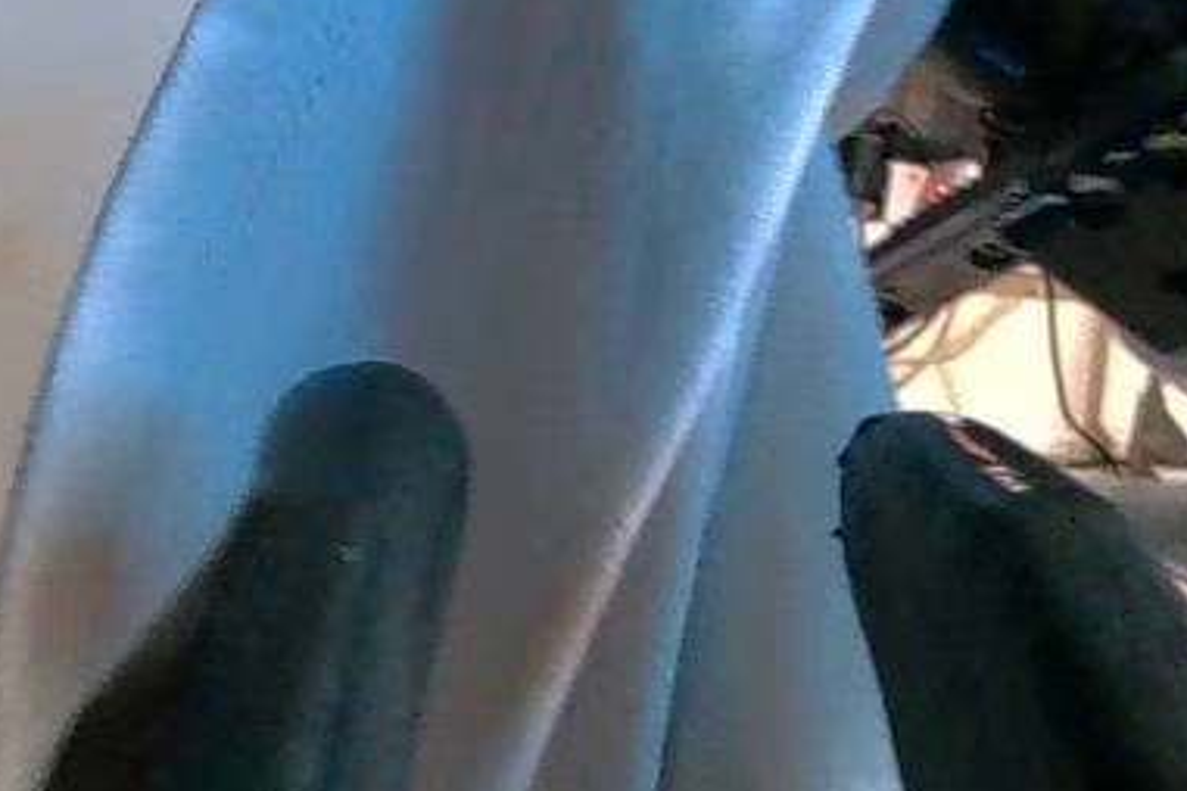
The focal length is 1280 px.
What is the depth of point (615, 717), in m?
0.121
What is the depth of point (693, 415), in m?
0.118
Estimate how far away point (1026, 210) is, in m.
0.141
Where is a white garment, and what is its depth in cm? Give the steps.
Pixel: (543, 20)
Edges: (70, 314), (873, 314)
Size in the image = 873 - 70 = 803 px
Actual size: about 8.2 cm
Distance = focal length * actual size / size in the image = 1280 * 8.2 / 803 = 13.1 cm
